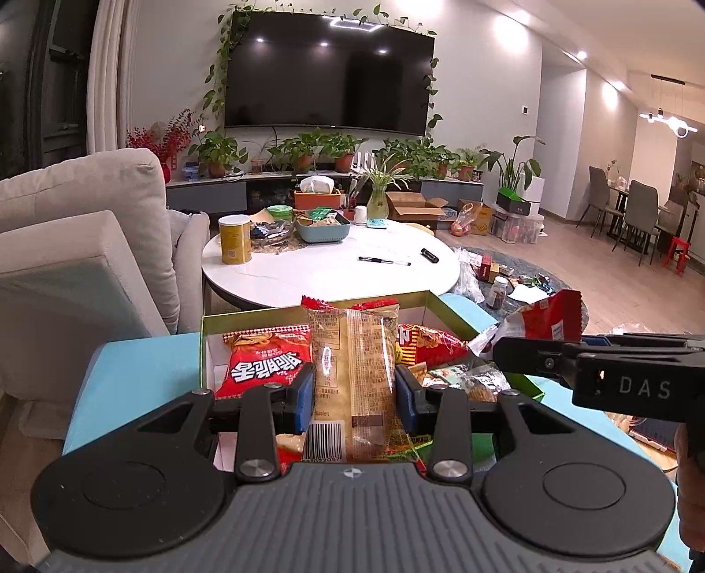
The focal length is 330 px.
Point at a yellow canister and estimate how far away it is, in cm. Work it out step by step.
Position in the image: (235, 239)
Endpoints: (234, 214), (235, 265)
Apparent span = √((235 − 234)² + (265 − 214)²) = 51 px
Physical span ≈ 13.2 cm
Distance from the camera = focal length × physical span / apparent span = 330 × 13.2 / 51 = 85.4 cm
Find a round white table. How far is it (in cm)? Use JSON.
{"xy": [331, 269], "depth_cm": 83.8}
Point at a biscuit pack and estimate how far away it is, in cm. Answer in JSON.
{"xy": [352, 375], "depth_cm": 14.1}
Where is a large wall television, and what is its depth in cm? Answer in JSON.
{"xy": [328, 73], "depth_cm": 200.5}
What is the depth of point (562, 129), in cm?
313.7
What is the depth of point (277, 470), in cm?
6.1
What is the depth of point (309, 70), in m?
1.954
